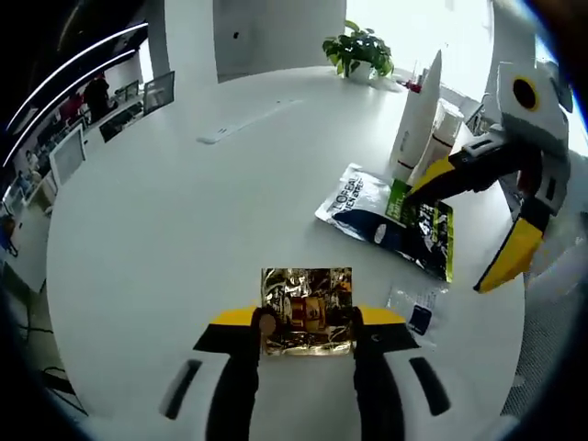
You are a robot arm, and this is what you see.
Question: Estimate the distance that separates the spot at pixel (429, 85) and the spot at pixel (404, 91). I need it in meters.
Answer: 1.063

Question: How much farther off is the spot at pixel (409, 147) than the spot at pixel (429, 85)? I need it in meters.
Answer: 0.066

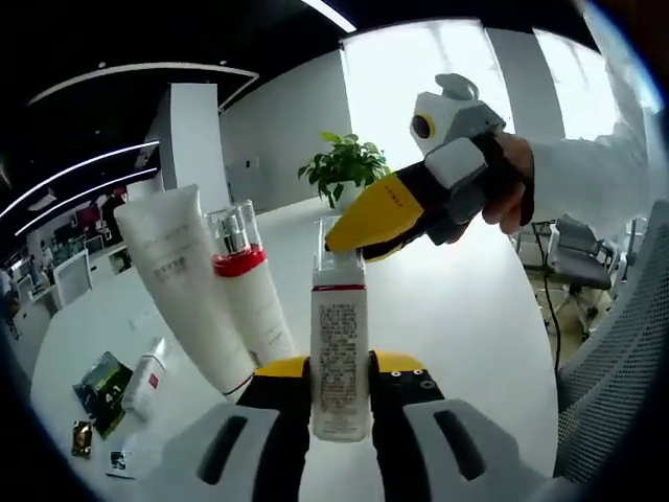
Question: Estimate the distance that separates the spot at pixel (246, 194) and the spot at pixel (158, 207). I need it in meters.
Answer: 3.552

Question: How much farther off is the spot at pixel (264, 236) than the spot at pixel (158, 207)? I need it in meters.
Answer: 0.603

